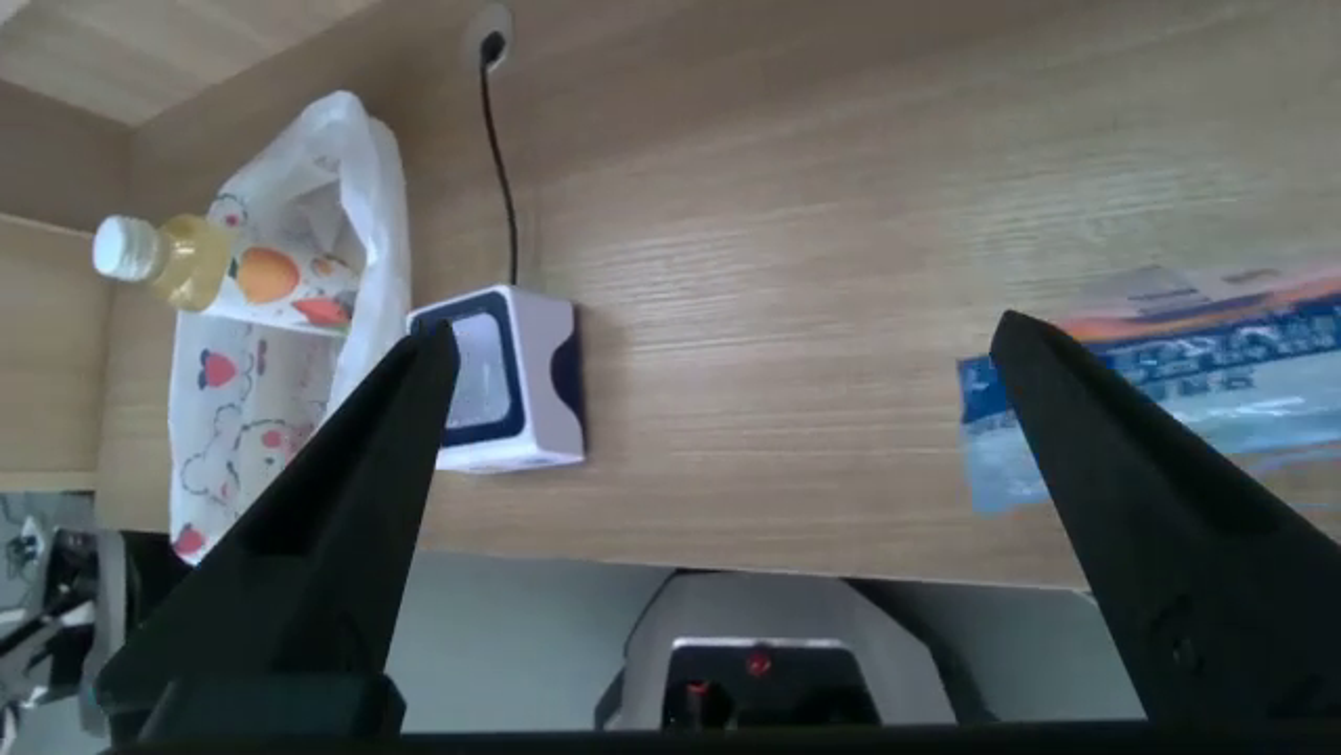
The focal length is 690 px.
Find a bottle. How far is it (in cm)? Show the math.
Pixel: (221, 275)
Edges: (212, 314), (236, 233)
Span in the image = sqrt((236 - 212)**2 + (314 - 233)**2) = 84 px
True span ~ 5.9 cm
Depth = focal length * true span / span in the image = 690 * 5.9 / 84 = 48.5 cm
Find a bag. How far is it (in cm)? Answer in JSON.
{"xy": [315, 198], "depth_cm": 57.2}
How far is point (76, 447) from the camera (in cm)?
78.9
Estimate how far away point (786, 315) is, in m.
0.396
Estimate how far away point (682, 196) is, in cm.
44.0
